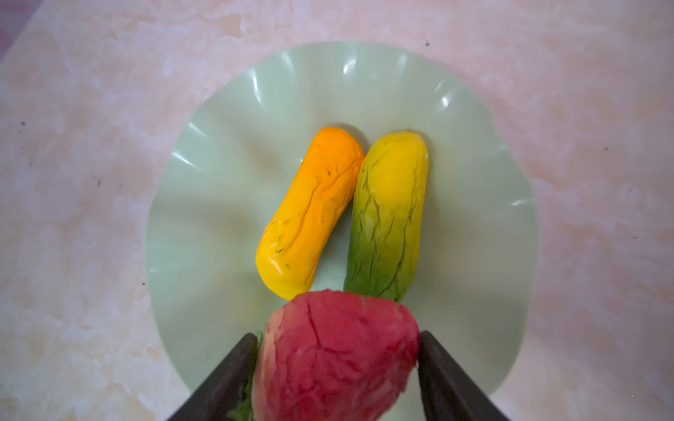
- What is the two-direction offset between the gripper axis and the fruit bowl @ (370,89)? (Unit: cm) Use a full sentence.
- Aligning the claw with the fruit bowl @ (370,89) in gripper coordinates takes 2.7cm right and 8.3cm up.
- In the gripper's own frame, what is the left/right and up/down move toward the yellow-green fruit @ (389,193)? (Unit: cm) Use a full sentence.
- The sideways and vertical offset from the gripper's axis to the yellow-green fruit @ (389,193) is 3.4cm right and 3.3cm up.
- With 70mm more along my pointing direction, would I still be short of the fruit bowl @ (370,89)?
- Yes
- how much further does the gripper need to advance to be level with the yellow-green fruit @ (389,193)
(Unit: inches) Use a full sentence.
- Depth-wise, along the approach, the yellow-green fruit @ (389,193) lies in front of the fingers by 2.6in.
